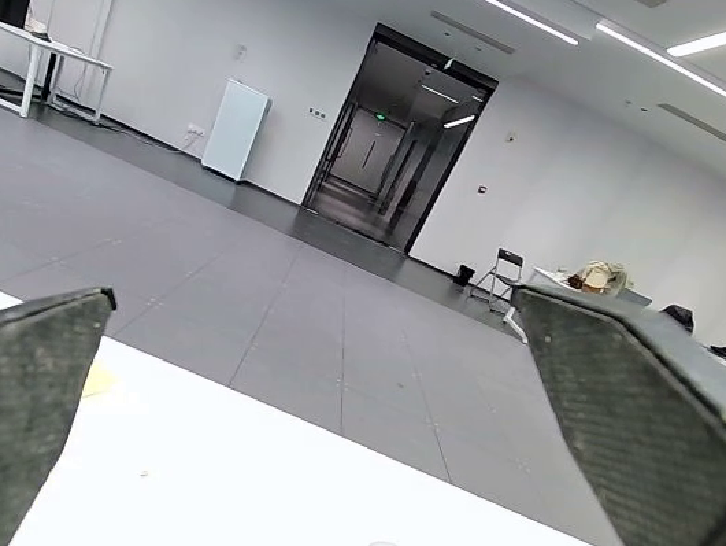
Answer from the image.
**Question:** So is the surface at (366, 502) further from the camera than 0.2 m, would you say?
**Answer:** Yes.

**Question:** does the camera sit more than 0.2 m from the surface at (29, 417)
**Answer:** No.

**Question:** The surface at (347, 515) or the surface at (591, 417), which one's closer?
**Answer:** The surface at (591, 417).

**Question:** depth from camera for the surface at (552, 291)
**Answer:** 0.084 m.

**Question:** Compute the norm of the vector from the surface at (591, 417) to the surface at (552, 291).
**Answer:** 0.024 m.

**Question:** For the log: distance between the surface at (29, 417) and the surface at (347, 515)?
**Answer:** 0.339 m.

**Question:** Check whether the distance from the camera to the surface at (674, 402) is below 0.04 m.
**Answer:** No.

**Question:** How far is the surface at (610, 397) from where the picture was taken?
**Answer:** 0.068 m.

